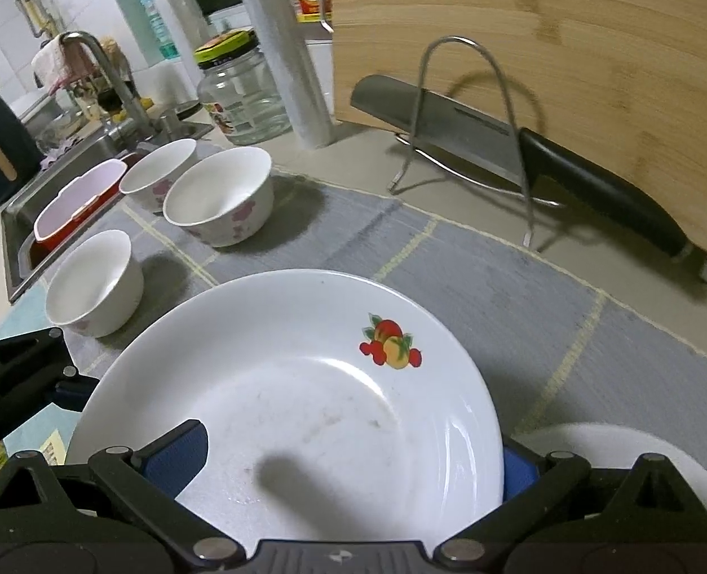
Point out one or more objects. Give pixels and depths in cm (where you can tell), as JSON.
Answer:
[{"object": "knife", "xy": [467, 128], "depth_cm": 28.5}, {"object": "sink", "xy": [20, 226], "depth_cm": 79.4}, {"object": "plate", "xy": [308, 394], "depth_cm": 16.2}, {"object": "desk", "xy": [552, 303], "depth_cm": 25.8}, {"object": "wire rack", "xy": [500, 77]}]

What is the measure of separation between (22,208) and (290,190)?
90.9cm

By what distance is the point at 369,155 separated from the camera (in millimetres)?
437

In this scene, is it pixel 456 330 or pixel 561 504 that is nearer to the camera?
pixel 561 504

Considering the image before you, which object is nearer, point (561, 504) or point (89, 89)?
point (561, 504)

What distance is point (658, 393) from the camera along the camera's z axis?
19.6cm

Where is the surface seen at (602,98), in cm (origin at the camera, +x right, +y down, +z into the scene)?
(15.7, -12.3, 21.2)

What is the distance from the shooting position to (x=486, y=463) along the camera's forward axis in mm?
108

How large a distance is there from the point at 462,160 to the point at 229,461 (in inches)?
13.73

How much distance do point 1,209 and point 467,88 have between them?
1237 millimetres

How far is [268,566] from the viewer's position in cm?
4.8

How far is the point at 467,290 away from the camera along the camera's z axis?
283 mm

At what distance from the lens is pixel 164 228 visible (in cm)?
44.3

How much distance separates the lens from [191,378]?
0.566 ft

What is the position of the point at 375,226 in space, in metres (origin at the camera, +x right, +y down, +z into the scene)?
(0.018, -0.051, 0.349)

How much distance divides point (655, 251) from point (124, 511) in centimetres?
35.2

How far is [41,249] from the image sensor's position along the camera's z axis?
0.590 meters

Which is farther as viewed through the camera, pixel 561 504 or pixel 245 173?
pixel 245 173
